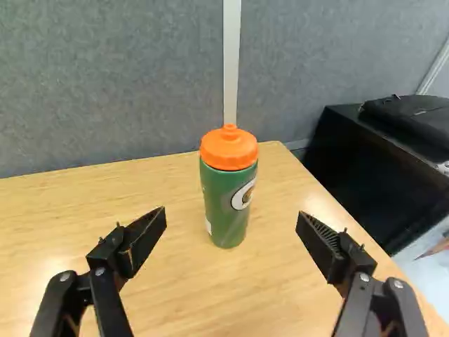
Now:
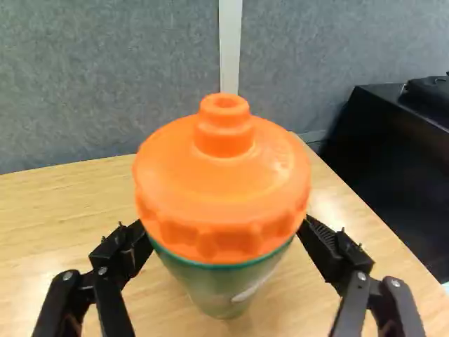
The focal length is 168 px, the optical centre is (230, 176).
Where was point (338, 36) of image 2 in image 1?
[307, 72]
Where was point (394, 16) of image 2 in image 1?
[350, 56]
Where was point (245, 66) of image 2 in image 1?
[241, 94]
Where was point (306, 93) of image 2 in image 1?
[288, 111]
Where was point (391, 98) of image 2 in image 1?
[350, 115]
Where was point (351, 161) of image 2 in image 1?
[326, 164]
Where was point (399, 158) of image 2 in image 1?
[357, 159]
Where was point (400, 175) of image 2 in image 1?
[359, 172]
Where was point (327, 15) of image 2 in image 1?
[298, 60]
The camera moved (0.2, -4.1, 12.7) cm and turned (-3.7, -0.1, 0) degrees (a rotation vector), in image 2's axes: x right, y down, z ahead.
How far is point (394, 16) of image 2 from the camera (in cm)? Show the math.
Same point in image 1: (350, 56)
Lens distortion: too large to triangulate
Estimated depth ≈ 35.0 cm
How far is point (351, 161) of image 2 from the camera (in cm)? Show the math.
Same point in image 1: (326, 164)
Lens distortion: small
With the camera's turn undone = (326, 164) rotated by (3.7, 0.1, 0) degrees = (327, 153)
Shift in x = 327 - 351 = -24 px
Pixels from centre = 327 - 230 = 97 px
Depth = (focal length * move right - pixels from centre * move ahead) / shift = (168 * 0.2 - 97 * 12.7) / (-24) = (33.6 - 1231.9) / (-24) = -1198.3 / (-24) = 49.9 cm
